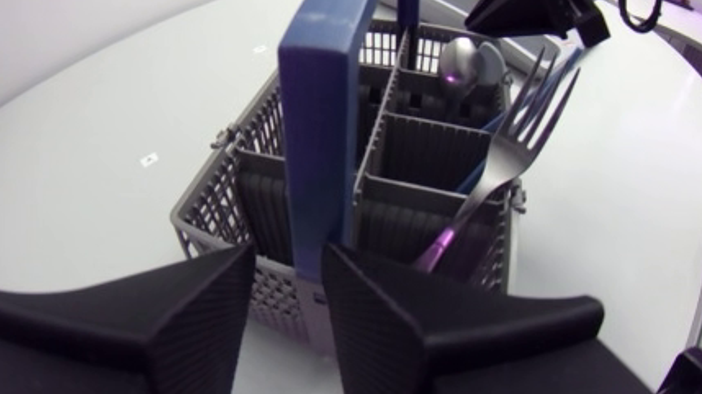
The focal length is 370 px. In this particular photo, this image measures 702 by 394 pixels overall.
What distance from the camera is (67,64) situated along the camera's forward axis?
1.627 feet

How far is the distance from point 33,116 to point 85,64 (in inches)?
5.68

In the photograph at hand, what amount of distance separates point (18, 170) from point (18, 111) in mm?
176

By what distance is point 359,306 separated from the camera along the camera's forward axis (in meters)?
0.077

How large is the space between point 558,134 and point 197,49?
19.68 inches

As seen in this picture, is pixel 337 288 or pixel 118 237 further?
pixel 118 237

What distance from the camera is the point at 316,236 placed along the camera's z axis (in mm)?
112

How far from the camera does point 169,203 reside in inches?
12.01

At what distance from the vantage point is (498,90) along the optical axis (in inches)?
9.19

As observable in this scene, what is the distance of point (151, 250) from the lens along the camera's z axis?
273 mm

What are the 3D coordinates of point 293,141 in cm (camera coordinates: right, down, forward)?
(-1.4, -1.4, 8.9)

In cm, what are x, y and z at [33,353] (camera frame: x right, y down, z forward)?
(-4.1, 2.4, 3.3)

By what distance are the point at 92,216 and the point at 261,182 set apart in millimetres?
213

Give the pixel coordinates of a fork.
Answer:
(521, 136)

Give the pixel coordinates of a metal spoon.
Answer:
(467, 59)

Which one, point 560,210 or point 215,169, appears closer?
point 215,169

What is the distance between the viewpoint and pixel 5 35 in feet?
1.221

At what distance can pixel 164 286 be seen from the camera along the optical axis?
0.061 meters
